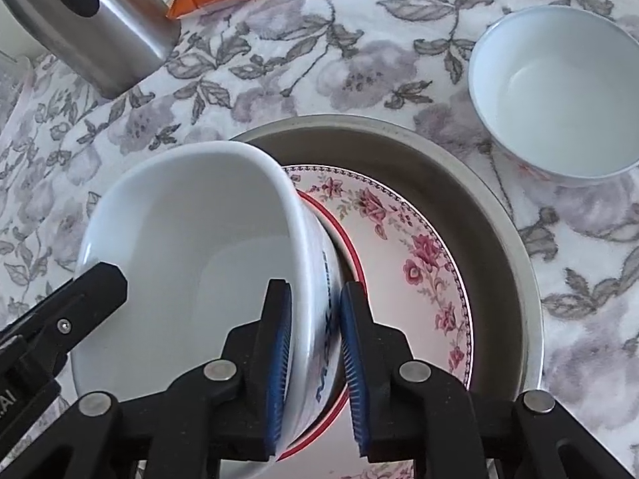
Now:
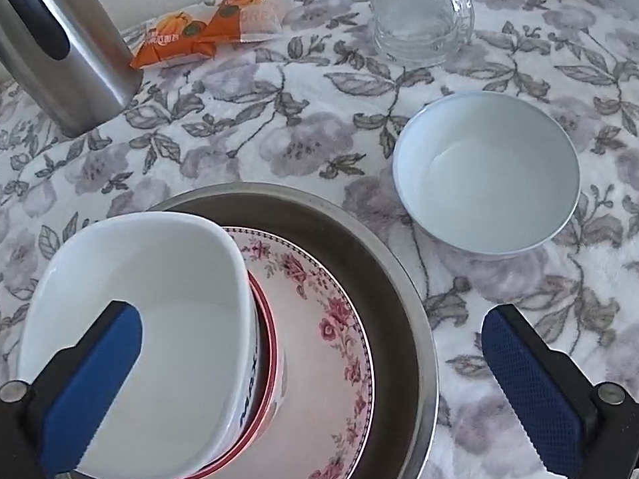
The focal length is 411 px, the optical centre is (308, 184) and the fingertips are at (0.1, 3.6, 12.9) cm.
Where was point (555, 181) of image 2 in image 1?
[638, 99]
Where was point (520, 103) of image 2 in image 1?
[592, 18]
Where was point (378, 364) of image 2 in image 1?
[475, 308]
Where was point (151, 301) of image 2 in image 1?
[200, 246]
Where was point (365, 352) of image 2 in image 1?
[460, 295]
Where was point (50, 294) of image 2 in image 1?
[93, 252]
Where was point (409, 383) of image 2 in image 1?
[508, 328]
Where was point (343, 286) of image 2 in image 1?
[430, 221]
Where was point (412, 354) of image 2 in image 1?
[512, 294]
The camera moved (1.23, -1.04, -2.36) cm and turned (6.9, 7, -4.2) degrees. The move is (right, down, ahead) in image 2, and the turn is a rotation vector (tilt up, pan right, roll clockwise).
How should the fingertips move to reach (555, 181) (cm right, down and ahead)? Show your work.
Match in image 1: (638, 99)
Lens distortion: too large to triangulate
Depth by eye ≈ 21.9 cm
Right of the camera ≈ 15.2 cm
Down from the camera ≈ -0.2 cm
From the fingertips = (right, down, depth) - fingertips = (15.2, -0.2, 21.9) - (0.1, 3.6, 12.9) = (15.1, -3.8, 9.0) cm
Is that point where the fingertips would close? no
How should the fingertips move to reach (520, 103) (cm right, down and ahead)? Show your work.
Match in image 1: (592, 18)
Lens distortion: too large to triangulate
Depth by eye ≈ 23.9 cm
Right of the camera ≈ 13.8 cm
Down from the camera ≈ -5.3 cm
From the fingertips = (right, down, depth) - fingertips = (13.8, -5.3, 23.9) - (0.1, 3.6, 12.9) = (13.7, -8.9, 11.0) cm
Is that point where the fingertips would close? no
